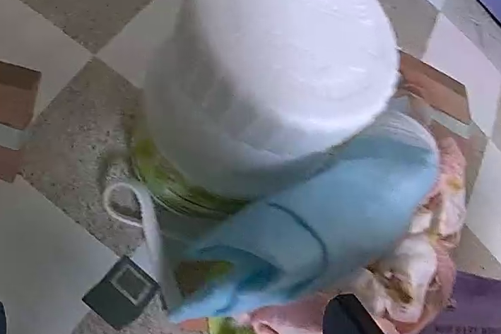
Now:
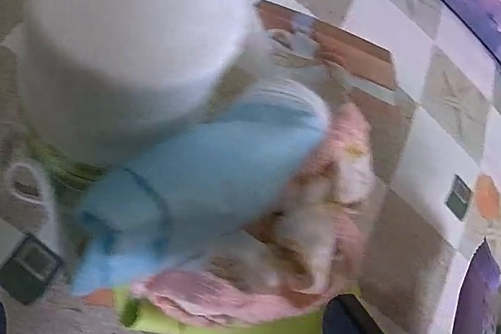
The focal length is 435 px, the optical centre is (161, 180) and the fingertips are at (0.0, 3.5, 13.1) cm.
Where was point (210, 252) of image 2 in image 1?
[334, 284]
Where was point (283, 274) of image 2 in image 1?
[385, 303]
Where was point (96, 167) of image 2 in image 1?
[221, 195]
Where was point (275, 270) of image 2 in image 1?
[379, 299]
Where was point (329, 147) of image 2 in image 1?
[436, 184]
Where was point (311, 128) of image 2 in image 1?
[431, 165]
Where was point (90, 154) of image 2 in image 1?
[222, 183]
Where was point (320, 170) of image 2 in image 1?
[426, 203]
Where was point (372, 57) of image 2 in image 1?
[448, 90]
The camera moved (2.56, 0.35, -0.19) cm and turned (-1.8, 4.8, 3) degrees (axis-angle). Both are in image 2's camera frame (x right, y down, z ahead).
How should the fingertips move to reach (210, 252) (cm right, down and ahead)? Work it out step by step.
Same point in image 1: (334, 284)
Lens distortion: too large to triangulate
Depth by eye ≈ 13.2 cm
Right of the camera = (x − centre x) × depth / focal length = (210 − 161) × 13.2 / 435 = 1.5 cm
Down from the camera = (y − centre y) × depth / focal length = (252 − 180) × 13.2 / 435 = 2.2 cm
Offset = (right, down, depth) − fingertips = (1.5, 2.2, 13.2) − (0.0, 3.5, 13.1) = (1.5, -1.3, 0.1) cm
Is that point where the fingertips would close? maybe
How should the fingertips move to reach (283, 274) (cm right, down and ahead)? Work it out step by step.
Same point in image 1: (385, 303)
Lens distortion: too large to triangulate
Depth by eye ≈ 12.6 cm
Right of the camera ≈ 3.7 cm
Down from the camera ≈ 2.9 cm
Offset = (right, down, depth) − fingertips = (3.7, 2.9, 12.6) − (0.0, 3.5, 13.1) = (3.7, -0.6, -0.5) cm
Is that point where the fingertips would close? maybe
